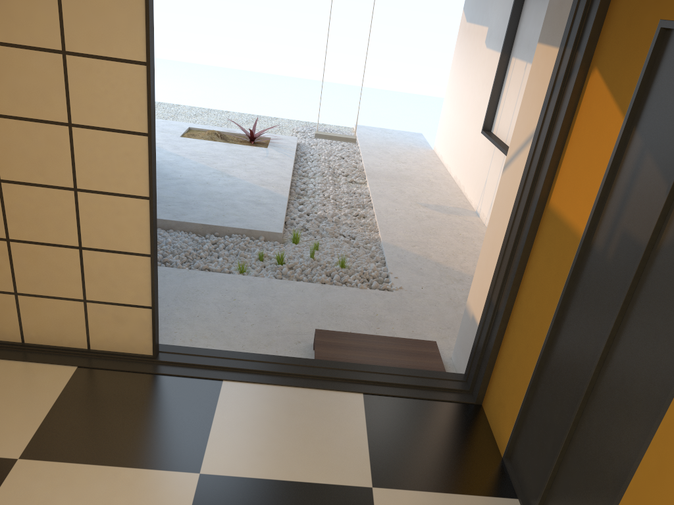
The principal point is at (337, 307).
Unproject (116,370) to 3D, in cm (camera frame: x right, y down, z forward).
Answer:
(-102, 29, 268)

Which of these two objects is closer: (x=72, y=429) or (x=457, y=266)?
(x=72, y=429)

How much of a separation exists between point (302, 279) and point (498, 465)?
2077mm

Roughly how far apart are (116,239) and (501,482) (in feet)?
6.25

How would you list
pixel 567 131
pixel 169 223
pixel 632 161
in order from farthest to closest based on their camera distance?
pixel 169 223 > pixel 567 131 > pixel 632 161

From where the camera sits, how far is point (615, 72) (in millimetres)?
1910

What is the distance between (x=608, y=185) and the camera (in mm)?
1909

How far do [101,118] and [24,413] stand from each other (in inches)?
48.0

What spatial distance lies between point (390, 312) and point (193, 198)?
2227 mm

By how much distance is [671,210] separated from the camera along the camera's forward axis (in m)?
1.58

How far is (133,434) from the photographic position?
91.8 inches

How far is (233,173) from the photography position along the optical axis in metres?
5.78

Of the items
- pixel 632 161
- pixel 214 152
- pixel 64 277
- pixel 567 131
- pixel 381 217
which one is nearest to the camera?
pixel 632 161

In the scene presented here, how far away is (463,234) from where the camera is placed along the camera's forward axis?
5.30 meters

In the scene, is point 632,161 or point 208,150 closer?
point 632,161

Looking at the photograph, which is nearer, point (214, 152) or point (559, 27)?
point (559, 27)

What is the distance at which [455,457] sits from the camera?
8.10 feet

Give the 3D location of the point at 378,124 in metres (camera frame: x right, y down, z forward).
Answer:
(0.93, -4.06, 12.90)

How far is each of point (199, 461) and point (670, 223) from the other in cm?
179

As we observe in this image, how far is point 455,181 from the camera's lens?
6851 millimetres

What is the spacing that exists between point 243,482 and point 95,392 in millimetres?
827

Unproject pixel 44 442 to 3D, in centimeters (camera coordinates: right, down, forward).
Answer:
(-112, 52, 223)

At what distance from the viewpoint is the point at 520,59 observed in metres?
5.09
